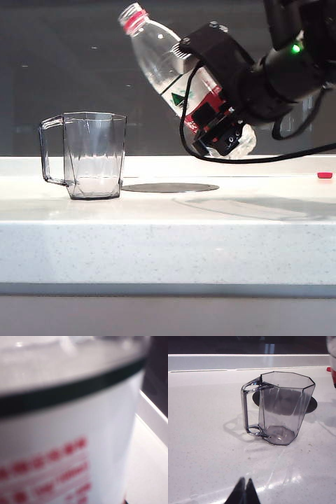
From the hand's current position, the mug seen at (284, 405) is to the right.
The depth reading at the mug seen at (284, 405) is 22cm.
